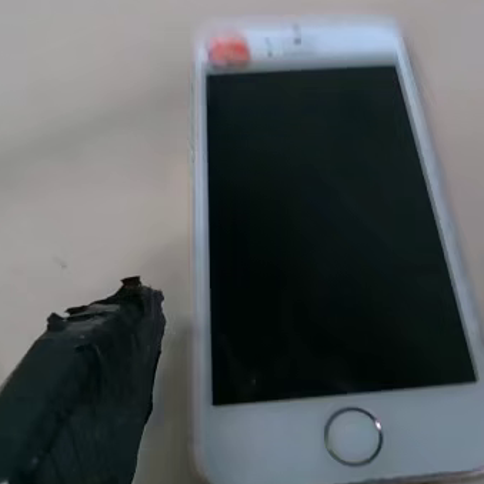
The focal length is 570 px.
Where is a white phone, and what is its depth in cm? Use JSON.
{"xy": [344, 376], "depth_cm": 10.4}
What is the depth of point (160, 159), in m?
0.129
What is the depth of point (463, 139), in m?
0.134
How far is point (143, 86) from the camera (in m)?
0.139
